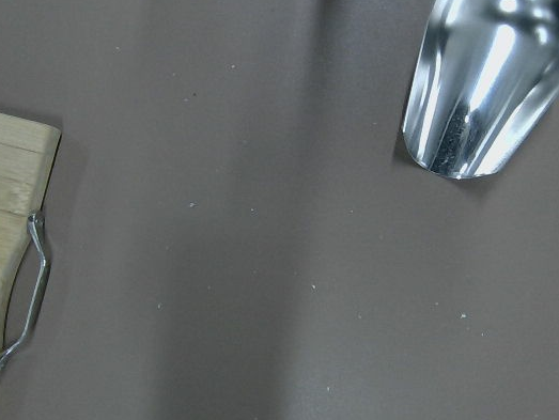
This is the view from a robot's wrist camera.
Prompt: Where in the image can you see the metal scoop?
Response: x=496, y=61

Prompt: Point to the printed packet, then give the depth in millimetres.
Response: no printed packet visible

Prompt: Work out how far point x=111, y=331 is from point x=299, y=151.
Response: 185 millimetres

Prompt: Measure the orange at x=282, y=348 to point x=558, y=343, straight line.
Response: not in this picture

Prompt: depth of point x=226, y=22
Response: 358 millimetres

